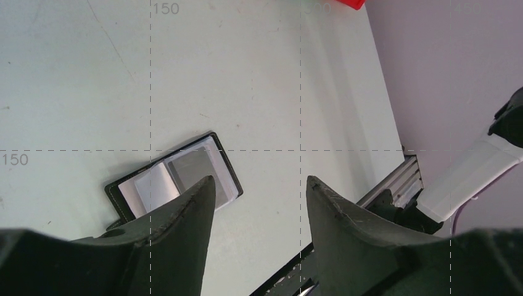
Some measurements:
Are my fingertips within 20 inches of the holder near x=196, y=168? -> yes
